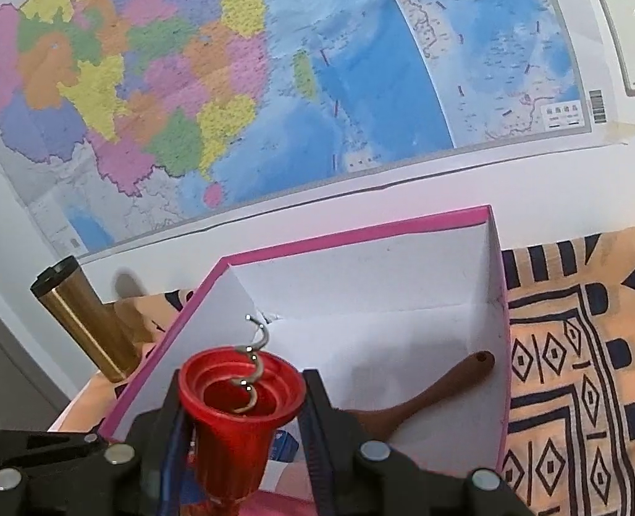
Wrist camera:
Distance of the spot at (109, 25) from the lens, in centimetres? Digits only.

33.1

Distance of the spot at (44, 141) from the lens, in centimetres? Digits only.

48.1

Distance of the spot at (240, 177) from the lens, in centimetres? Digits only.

40.6

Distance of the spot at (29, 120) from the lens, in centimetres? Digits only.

46.4

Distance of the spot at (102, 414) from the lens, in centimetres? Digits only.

43.0

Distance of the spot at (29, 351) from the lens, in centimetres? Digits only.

114.1

